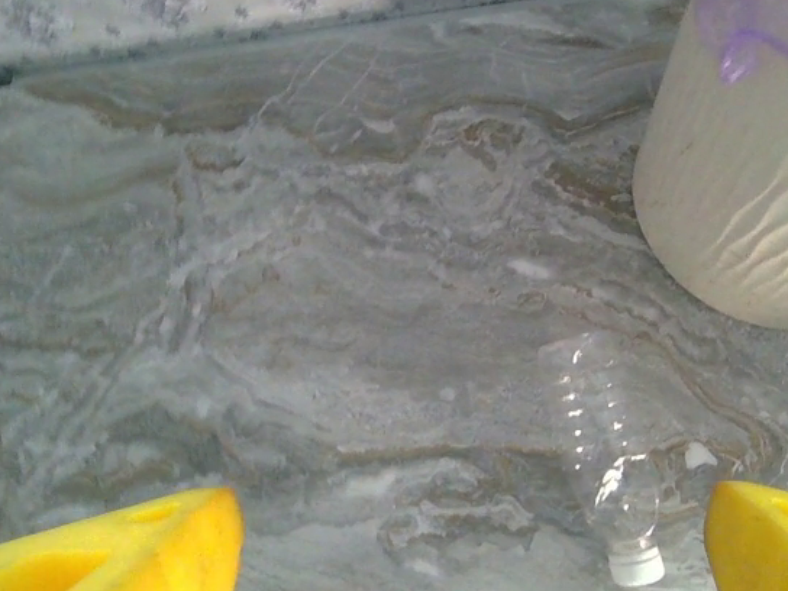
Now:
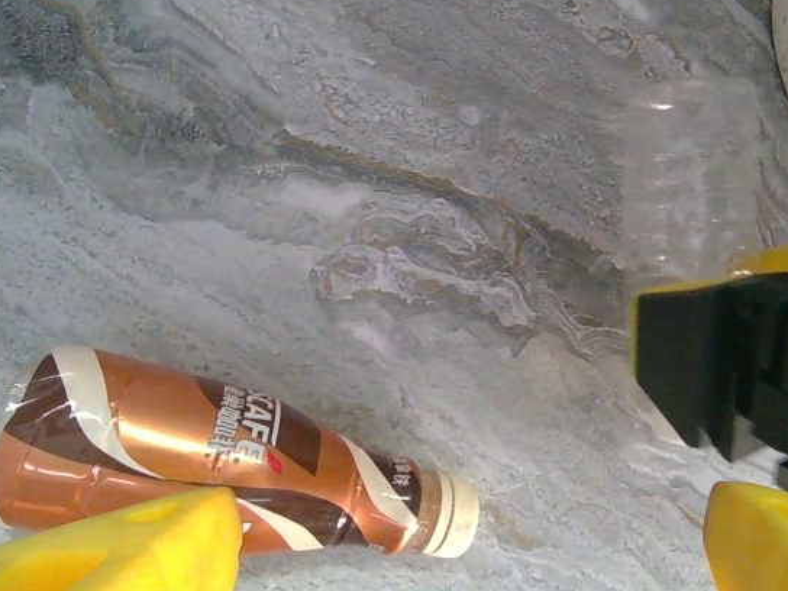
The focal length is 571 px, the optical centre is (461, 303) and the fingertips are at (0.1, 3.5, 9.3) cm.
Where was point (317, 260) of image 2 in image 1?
[379, 526]
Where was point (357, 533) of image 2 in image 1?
out of view
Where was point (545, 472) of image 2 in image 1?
out of view
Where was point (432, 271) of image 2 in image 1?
[453, 509]
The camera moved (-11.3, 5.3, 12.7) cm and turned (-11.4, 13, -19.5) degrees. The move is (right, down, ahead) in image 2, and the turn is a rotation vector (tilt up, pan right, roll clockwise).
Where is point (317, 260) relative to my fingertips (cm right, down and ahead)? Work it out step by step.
Same point in image 1: (379, 526)
Lens distortion: small
Corrected for the turn = (379, 526) rotated by (11.4, -13, 19.5) degrees = (196, 353)
Shift in x = 196 - 317 = -121 px
Pixels from centre = 196 - 461 = -265 px
Depth = (focal length × move right - pixels from centre × move ahead) / shift = (571 × (-11.3) - (-265) × 12.7) / (-121) = (-6452.3 - (-3365.5)) / (-121) = -3086.8 / (-121) = 25.5 cm
Right of the camera = (x - centre x) × depth / focal length = (317 - 461) × 25.5 / 571 = -6.4 cm
Down from the camera = (y - centre y) × depth / focal length = (260 - 303) × 25.5 / 571 = -1.9 cm
Offset = (right, down, depth) - fingertips = (-6.4, -1.9, 25.5) - (0.1, 3.5, 9.3) = (-6.5, -5.4, 16.2) cm
Between the fingers? no
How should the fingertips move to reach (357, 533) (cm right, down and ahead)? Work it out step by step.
Same point in image 1: out of view, so can't triangulate
Depth ≈ 20.7 cm
Right of the camera = (x - centre x) × depth / focal length = (357 - 461) × 20.7 / 571 = -3.8 cm
Down from the camera = (y - centre y) × depth / focal length = (533 - 303) × 20.7 / 571 = 8.3 cm
Offset = (right, down, depth) - fingertips = (-3.8, 8.3, 20.7) - (0.1, 3.5, 9.3) = (-3.9, 4.8, 11.4) cm
Between the fingers? no
